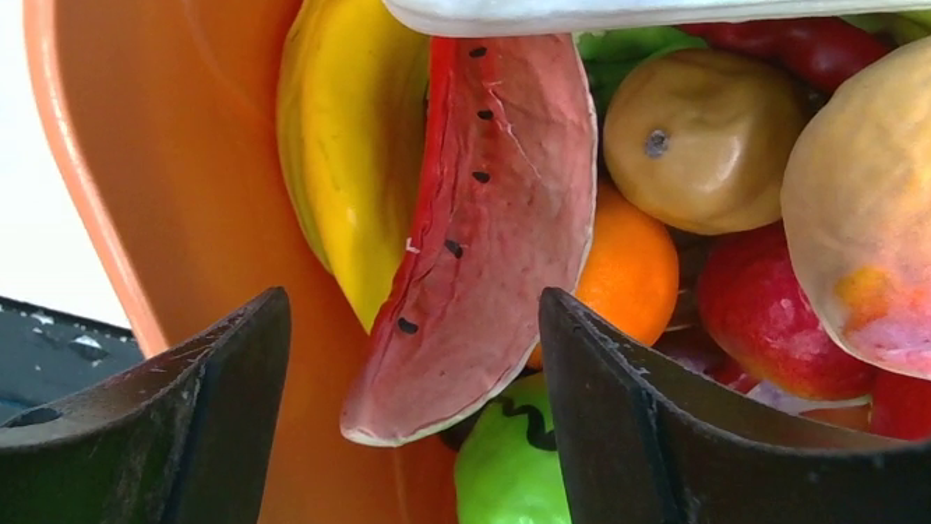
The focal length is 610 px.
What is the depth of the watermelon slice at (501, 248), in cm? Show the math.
Real size ≈ 5.3 cm
Opposite edges: (412, 227), (581, 267)
Size in the image = √((581 − 412)² + (267 − 227)²) = 174 px
Depth = focal length × real size / size in the image = 610 × 5.3 / 174 = 18.6 cm
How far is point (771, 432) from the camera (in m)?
0.064
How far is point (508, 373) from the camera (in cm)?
16.5
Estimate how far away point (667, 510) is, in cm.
7.0
